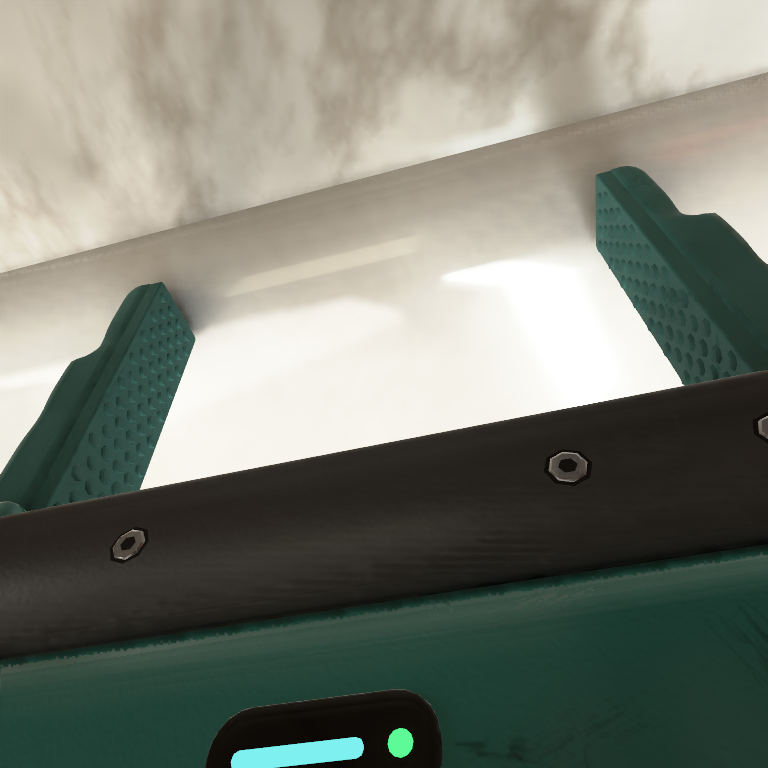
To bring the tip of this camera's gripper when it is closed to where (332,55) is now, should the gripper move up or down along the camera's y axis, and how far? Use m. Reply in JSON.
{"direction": "up", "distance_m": 0.046}

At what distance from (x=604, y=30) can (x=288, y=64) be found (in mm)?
75

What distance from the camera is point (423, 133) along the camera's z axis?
5.82 inches

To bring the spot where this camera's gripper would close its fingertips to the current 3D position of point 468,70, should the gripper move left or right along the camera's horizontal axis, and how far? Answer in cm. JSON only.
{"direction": "right", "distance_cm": 2.2}

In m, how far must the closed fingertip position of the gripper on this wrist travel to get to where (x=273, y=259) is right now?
0.029

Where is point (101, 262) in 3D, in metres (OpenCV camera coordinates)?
(-0.081, -0.035, 0.165)

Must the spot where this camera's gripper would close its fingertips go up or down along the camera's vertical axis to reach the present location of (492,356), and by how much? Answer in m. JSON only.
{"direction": "down", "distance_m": 0.023}

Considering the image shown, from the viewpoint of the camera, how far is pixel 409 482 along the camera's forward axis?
63 millimetres

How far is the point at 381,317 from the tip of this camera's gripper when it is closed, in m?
0.017

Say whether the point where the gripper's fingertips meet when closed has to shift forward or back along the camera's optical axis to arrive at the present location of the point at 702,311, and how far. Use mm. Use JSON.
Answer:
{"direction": "back", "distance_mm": 57}

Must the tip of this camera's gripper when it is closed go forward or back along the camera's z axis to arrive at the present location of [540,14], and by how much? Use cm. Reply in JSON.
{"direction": "back", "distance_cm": 1.8}

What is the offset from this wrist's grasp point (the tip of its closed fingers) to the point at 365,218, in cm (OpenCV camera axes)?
(-0.3, -1.3, 0.4)

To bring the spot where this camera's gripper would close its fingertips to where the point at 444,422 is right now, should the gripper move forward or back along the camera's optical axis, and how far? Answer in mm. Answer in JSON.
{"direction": "forward", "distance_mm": 40}

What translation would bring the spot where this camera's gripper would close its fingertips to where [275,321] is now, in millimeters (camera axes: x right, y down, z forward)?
(-29, 14, 13)

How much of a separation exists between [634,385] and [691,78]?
0.085m

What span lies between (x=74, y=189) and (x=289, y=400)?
0.083m

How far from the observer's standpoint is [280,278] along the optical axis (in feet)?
0.515

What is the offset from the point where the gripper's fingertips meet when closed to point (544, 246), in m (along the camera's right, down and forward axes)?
(0.044, -0.005, 0.001)

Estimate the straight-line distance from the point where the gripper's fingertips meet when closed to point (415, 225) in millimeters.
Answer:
15

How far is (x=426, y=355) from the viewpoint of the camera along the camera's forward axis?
17.1 cm
